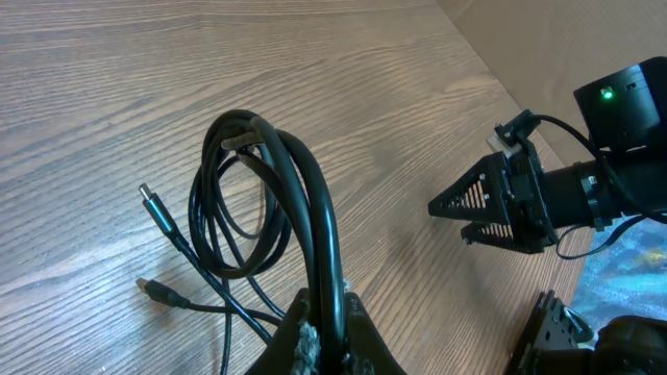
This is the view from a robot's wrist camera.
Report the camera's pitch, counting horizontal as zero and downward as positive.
49°.
